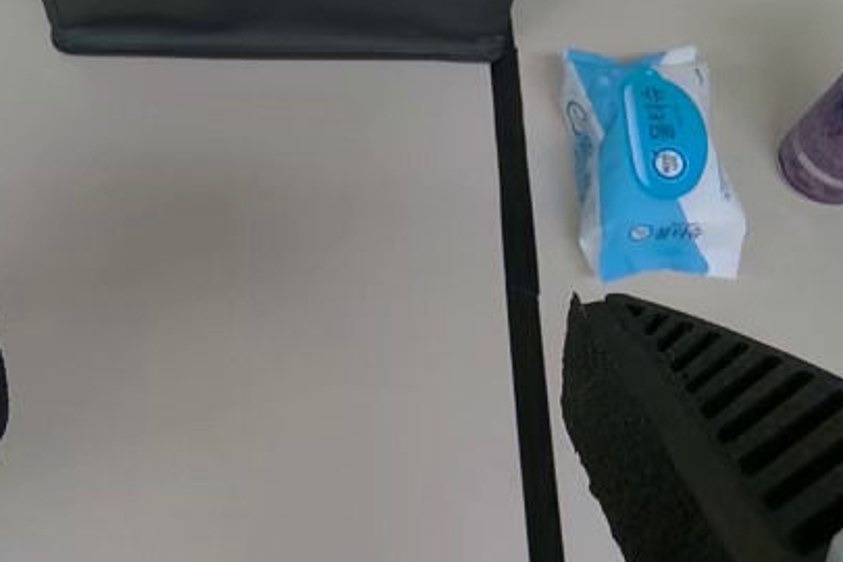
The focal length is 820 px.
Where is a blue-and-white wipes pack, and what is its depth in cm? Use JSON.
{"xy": [662, 207], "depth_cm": 44.1}
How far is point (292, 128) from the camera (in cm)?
51.3
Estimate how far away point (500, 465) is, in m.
0.428
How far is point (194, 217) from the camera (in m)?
0.486
